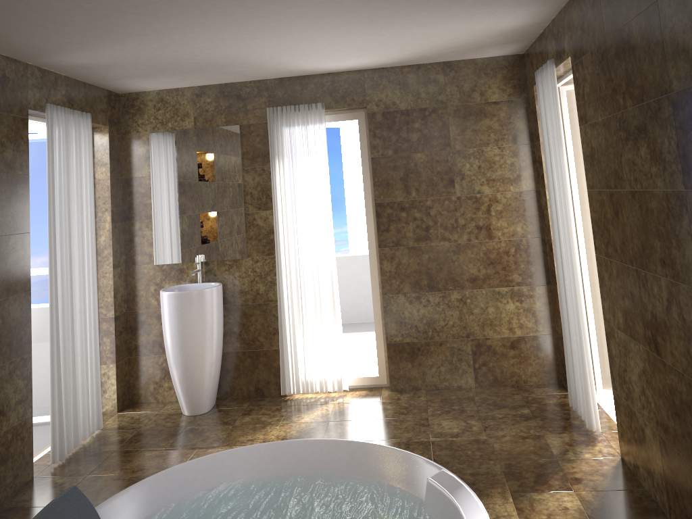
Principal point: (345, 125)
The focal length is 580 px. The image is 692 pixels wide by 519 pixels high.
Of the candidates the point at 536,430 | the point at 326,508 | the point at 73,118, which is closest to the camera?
the point at 326,508

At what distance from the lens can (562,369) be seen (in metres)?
4.26

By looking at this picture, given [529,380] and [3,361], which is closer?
[3,361]

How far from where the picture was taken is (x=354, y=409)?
162 inches

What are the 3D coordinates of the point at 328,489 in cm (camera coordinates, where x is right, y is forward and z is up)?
(-8, 287, -179)

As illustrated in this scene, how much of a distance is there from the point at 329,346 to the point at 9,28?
10.1 ft

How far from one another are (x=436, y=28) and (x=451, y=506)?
2534 millimetres

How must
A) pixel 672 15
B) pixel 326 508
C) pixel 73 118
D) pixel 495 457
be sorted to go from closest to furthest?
pixel 672 15
pixel 326 508
pixel 495 457
pixel 73 118

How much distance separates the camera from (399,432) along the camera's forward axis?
368 cm

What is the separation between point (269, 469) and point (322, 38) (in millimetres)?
2457

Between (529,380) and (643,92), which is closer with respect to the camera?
(643,92)

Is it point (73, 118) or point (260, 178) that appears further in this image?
point (260, 178)

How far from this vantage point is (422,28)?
3.64 meters

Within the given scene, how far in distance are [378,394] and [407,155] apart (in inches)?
71.6

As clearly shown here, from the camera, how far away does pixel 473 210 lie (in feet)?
14.8

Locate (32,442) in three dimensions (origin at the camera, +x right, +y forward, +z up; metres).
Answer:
(-1.86, 3.46, -1.88)

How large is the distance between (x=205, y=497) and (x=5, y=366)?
1383 millimetres

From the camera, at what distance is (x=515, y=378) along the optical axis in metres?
4.35

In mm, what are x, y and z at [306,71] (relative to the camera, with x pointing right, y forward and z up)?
(-313, 4626, 427)

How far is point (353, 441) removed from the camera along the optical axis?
3096 millimetres

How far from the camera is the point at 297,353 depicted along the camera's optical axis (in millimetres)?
4482

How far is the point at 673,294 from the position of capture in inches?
90.6

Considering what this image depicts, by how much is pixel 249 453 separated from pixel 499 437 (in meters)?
1.49
